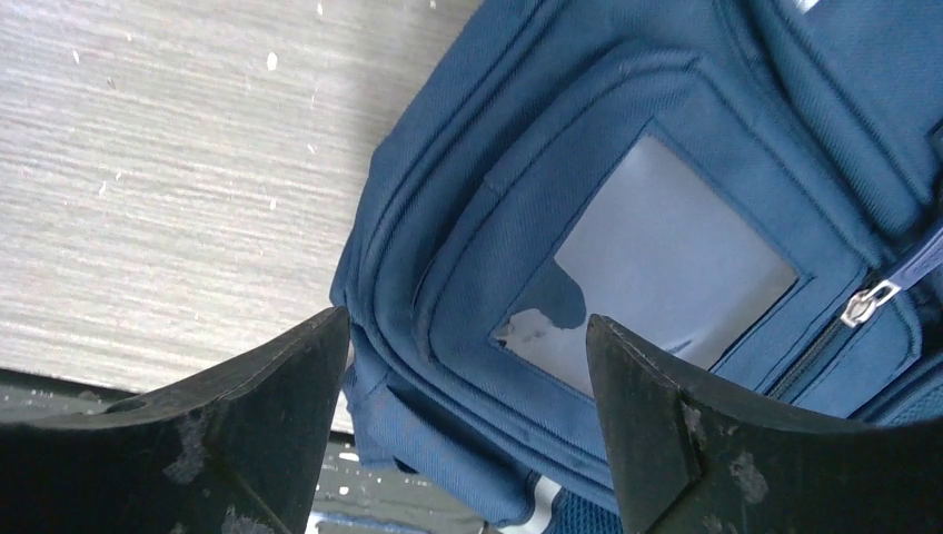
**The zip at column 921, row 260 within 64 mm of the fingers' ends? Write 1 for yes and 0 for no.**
0

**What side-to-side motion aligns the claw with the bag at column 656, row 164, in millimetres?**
right 60

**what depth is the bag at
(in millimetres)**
151

